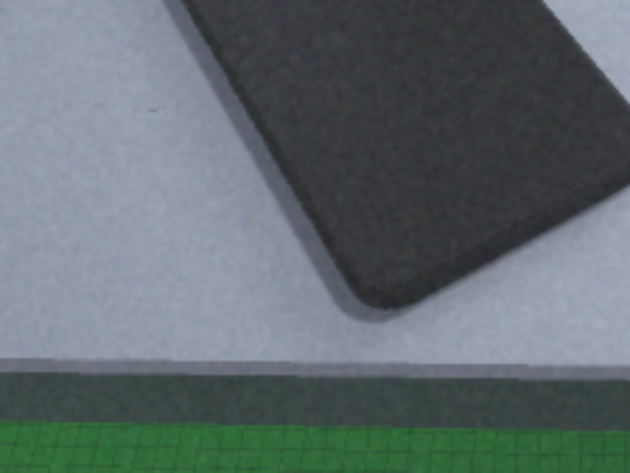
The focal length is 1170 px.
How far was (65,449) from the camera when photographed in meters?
1.006

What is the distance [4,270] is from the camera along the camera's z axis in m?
0.255

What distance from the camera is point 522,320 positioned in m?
0.223

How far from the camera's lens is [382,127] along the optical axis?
0.243 metres

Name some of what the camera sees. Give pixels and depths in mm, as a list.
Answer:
- phone (385,46): 254 mm
